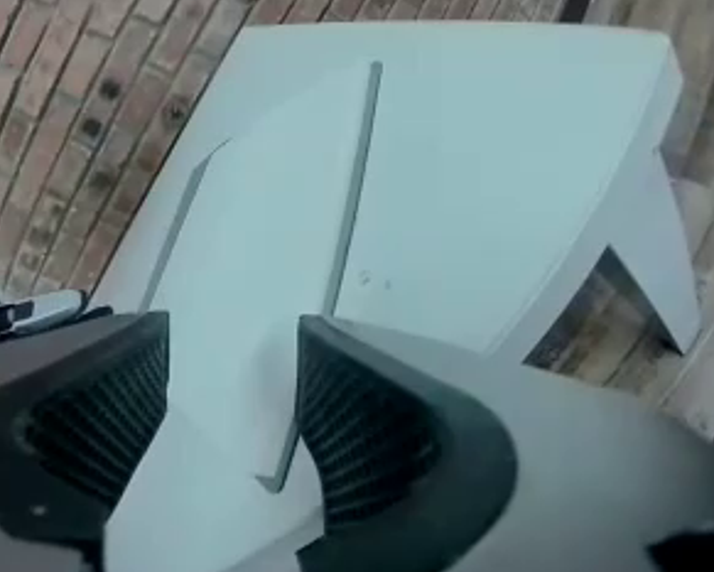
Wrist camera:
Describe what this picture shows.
A gripper with two dark ribbed fingers is over a large, smooth white object with grey strips, with a brick-patterned surface behind it.
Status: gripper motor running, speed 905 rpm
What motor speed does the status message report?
905 rpm
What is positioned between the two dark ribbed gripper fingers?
Part of the large white object
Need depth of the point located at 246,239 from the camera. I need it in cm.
~22.6 cm.
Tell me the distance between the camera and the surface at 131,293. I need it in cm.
~42.6 cm.
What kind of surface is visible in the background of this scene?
The background shows a brick-patterned surface with narrow, reddish-brown and tan bricks or planks.
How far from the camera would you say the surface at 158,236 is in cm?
~42.3 cm.
